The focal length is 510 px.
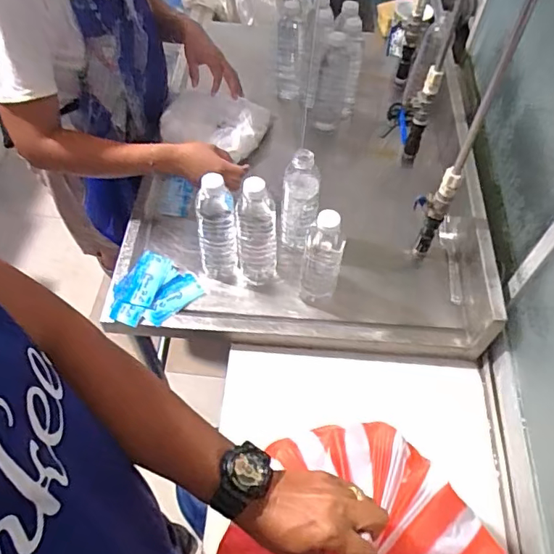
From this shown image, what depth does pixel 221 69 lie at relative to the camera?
3.223 ft

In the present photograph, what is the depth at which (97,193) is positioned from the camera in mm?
1130

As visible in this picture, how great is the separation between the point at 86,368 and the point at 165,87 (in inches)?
33.45

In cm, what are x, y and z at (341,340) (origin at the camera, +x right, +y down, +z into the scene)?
(10.5, 10.3, 83.0)

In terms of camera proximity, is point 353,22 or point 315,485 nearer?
point 315,485

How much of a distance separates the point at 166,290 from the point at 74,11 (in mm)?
470

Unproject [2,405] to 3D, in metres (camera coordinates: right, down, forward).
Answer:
(-0.155, 0.073, 0.289)

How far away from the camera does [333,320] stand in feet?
2.769

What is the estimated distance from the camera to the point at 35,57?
0.788 metres

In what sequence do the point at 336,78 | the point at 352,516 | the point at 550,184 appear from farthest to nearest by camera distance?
the point at 336,78
the point at 550,184
the point at 352,516

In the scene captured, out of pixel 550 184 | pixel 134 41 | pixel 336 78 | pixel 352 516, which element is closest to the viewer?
pixel 352 516

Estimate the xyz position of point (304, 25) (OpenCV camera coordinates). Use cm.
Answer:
(5.7, -51.0, 103.5)

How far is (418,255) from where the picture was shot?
916 mm

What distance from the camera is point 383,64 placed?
3.992 feet

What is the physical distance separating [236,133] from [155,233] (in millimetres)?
262

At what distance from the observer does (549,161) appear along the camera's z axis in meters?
0.801

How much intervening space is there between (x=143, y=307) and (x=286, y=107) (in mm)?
595

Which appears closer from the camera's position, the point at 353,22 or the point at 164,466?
the point at 164,466

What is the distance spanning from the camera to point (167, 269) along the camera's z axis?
0.867 metres

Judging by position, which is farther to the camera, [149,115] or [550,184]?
[149,115]

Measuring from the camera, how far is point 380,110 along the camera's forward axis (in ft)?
4.210

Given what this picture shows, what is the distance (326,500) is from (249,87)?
97.7 cm

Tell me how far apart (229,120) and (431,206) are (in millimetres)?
444
